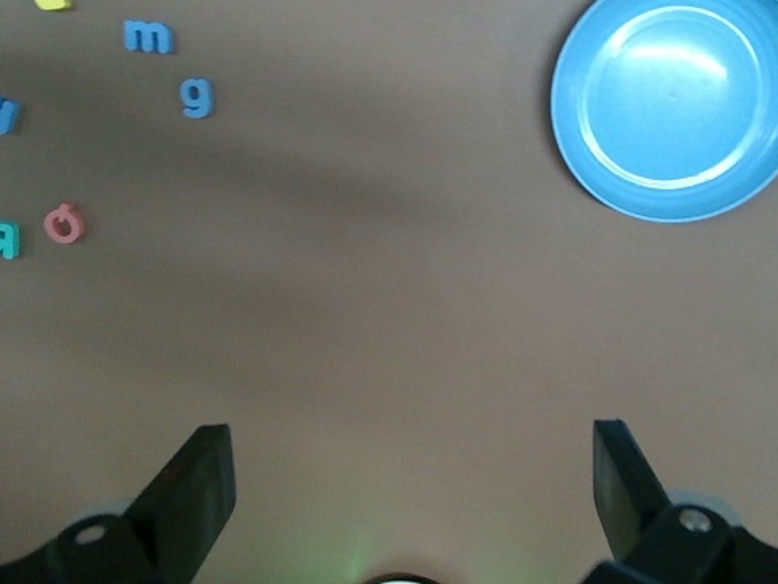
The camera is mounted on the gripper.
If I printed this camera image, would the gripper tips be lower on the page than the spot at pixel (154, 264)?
yes
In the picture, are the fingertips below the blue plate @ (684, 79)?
yes
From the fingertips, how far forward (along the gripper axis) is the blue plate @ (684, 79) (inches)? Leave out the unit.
13.0
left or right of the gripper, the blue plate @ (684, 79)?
right
